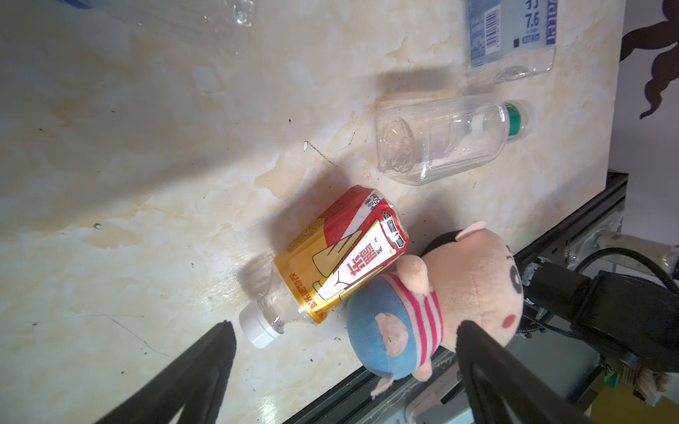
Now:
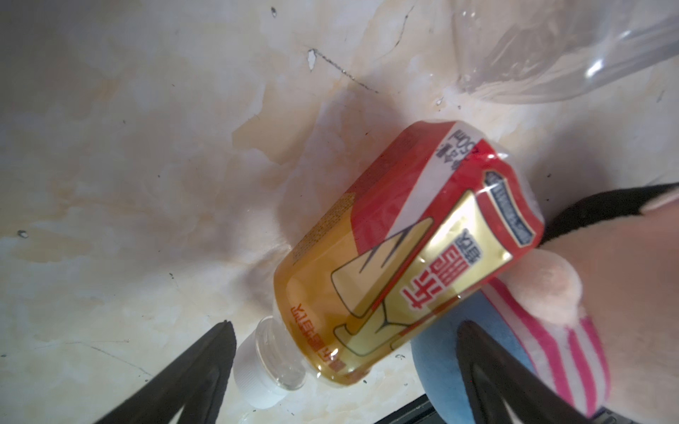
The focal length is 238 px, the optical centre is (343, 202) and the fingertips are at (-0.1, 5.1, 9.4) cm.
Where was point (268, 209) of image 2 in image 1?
[267, 225]
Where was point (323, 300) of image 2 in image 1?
[307, 270]
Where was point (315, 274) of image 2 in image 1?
[305, 256]
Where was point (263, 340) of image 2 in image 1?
[262, 304]
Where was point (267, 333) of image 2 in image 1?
[264, 300]
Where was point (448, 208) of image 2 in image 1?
[368, 227]
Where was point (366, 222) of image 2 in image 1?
[331, 231]
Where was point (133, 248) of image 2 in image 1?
[172, 243]
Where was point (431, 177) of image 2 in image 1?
[361, 212]
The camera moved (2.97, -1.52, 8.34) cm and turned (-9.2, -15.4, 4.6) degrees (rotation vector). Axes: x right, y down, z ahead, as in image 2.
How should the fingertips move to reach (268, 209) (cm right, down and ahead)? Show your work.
Match in image 1: (267, 225)
Lens distortion: small
Corrected for the turn = (267, 225) rotated by (9.2, 15.4, -4.6) degrees = (334, 190)
Shift in x = 334 − 268 = 66 px
Pixels from centre = 334 − 343 = -9 px
Depth = (focal length × move right − pixels from centre × move ahead) ÷ shift = (238 × 2.97 − (-9) × 8.34) ÷ 66 = (706.86 − (-75.06)) ÷ 66 = 781.92 ÷ 66 = 11.8 cm
Right of the camera = (x − centre x) × depth ÷ focal length = (268 − 343) × 11.8 ÷ 238 = -3.7 cm
Down from the camera = (y − centre y) × depth ÷ focal length = (209 − 202) × 11.8 ÷ 238 = 0.3 cm
Offset = (right, down, depth) − fingertips = (-3.7, 0.3, 11.8) − (-0.1, 5.1, 9.4) = (-3.6, -4.8, 2.4) cm
Is that point where the fingertips would close? no
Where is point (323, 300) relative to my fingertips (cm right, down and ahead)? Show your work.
Match in image 1: (307, 270)
Lens distortion: small
Corrected for the turn = (307, 270) rotated by (9.2, 15.4, -4.6) degrees = (375, 230)
Shift in y = 230 − 300 = -70 px
Pixels from centre = 230 − 202 = 28 px
Depth = (focal length × move down − pixels from centre × move ahead) ÷ shift = (238 × (-1.52) − 28 × 8.34) ÷ (-70) = (-361.76 − 233.52) ÷ (-70) = -595.28 ÷ (-70) = 8.5 cm
Right of the camera ≈ -0.7 cm
Down from the camera ≈ 3.3 cm
Offset = (right, down, depth) − fingertips = (-0.7, 3.3, 8.5) − (-0.1, 5.1, 9.4) = (-0.6, -1.8, -0.9) cm
Is that point where the fingertips would close? no
